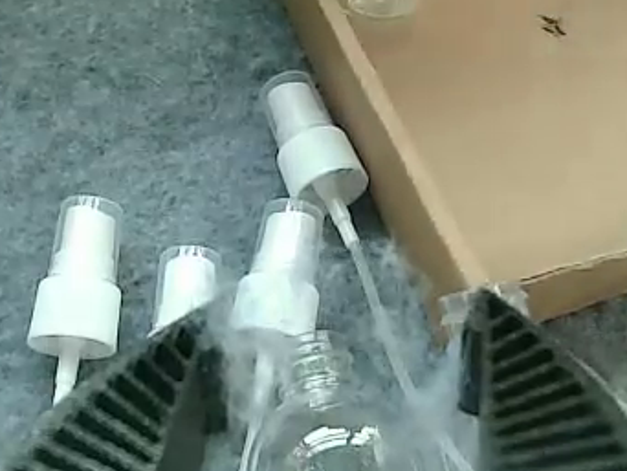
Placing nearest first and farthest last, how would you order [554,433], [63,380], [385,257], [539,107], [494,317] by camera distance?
[554,433] < [494,317] < [63,380] < [385,257] < [539,107]

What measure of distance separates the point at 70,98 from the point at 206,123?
45 millimetres

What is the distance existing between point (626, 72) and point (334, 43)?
0.102 meters

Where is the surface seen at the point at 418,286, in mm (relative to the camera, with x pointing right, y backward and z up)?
(29, -228, -14)

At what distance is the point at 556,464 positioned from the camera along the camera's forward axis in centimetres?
9.4

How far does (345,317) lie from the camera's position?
9.01 inches

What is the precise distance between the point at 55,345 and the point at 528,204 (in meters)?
0.139

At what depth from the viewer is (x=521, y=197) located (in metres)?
0.248

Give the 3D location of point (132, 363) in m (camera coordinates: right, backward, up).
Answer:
(-0.026, -0.116, -0.018)

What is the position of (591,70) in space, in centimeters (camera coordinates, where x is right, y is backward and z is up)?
(8.9, -27.0, 5.3)

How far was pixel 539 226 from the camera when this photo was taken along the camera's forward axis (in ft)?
0.799

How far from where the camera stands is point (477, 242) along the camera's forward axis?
24.0cm

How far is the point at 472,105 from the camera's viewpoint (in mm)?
262

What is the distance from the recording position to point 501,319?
4.93 inches

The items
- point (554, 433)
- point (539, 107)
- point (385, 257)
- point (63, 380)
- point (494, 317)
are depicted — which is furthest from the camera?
point (539, 107)

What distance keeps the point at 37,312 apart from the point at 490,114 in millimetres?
147

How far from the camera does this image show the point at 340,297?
9.10 inches

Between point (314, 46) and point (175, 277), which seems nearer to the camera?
point (175, 277)

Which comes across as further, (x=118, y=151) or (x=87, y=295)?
(x=118, y=151)

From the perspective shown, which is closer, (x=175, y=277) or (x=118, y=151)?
(x=175, y=277)

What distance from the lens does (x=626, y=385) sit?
0.739 ft

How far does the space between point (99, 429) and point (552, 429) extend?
55 millimetres
